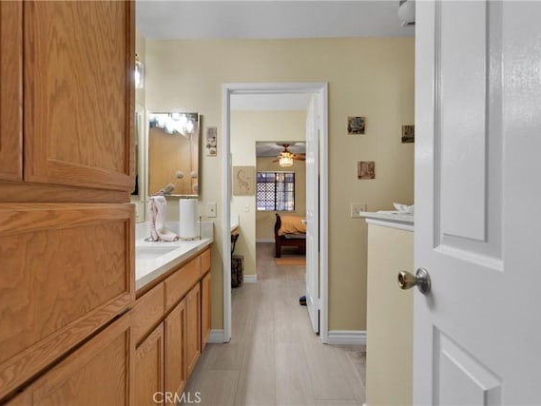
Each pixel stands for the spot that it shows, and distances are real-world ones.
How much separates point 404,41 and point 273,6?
3.86 feet

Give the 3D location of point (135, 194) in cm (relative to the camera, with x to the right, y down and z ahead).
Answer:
(-110, -7, 233)

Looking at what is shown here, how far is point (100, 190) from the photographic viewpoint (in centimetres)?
75

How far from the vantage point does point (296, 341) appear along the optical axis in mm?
2485

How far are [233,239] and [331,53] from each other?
2.78m

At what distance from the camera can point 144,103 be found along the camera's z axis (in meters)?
2.46

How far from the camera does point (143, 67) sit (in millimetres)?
2416

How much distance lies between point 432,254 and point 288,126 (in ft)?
12.7

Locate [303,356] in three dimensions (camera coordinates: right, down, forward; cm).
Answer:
(25, 118, 226)

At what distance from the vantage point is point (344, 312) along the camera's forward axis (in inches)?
98.8

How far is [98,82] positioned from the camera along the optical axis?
723 millimetres

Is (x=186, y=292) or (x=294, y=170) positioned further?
(x=294, y=170)

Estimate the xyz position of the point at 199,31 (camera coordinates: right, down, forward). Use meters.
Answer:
(-0.59, -1.40, 2.38)

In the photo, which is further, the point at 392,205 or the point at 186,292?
the point at 392,205

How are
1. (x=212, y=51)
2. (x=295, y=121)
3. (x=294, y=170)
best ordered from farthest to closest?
(x=294, y=170) → (x=295, y=121) → (x=212, y=51)

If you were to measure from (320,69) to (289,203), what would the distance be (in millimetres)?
7008

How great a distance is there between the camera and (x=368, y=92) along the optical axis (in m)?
2.51

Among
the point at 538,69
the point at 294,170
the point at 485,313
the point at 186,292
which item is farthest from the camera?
the point at 294,170

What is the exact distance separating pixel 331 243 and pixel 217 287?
3.43 feet

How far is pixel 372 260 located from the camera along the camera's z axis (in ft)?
4.77

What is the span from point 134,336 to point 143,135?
6.42ft

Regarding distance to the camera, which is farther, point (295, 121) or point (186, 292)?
point (295, 121)

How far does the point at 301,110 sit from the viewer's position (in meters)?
4.40
